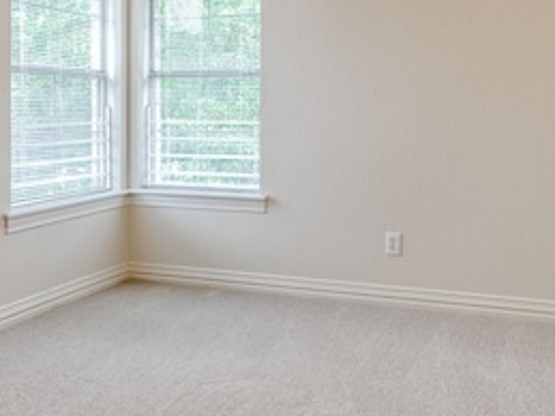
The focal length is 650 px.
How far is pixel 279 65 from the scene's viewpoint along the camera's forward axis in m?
3.72

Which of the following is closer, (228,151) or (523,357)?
(523,357)

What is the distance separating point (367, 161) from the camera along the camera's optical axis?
359 centimetres

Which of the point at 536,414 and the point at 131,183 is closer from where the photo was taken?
the point at 536,414

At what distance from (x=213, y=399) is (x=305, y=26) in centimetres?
206

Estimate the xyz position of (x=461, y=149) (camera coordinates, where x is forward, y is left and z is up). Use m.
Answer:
(3.37, -0.98, 0.32)

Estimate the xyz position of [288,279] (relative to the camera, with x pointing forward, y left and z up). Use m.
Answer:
(3.89, -0.08, -0.40)

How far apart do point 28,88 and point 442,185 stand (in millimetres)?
2246

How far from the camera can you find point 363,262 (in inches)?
145

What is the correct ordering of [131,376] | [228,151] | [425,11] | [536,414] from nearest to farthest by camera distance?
1. [536,414]
2. [131,376]
3. [425,11]
4. [228,151]

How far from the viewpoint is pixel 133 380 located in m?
2.77

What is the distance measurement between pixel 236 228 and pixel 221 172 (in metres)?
0.36

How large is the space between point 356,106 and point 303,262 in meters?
0.96

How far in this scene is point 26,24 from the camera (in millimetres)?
3430

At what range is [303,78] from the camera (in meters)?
3.67

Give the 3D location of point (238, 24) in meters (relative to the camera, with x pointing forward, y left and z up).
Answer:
(3.85, 0.23, 1.11)

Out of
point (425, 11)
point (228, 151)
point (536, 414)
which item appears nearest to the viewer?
point (536, 414)

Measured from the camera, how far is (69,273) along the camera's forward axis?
12.6 feet

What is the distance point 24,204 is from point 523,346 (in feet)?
8.41

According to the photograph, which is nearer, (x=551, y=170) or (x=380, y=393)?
(x=380, y=393)

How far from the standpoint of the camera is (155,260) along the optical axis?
14.0ft

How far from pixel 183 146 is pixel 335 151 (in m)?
1.04

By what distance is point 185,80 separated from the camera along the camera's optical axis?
13.3 ft
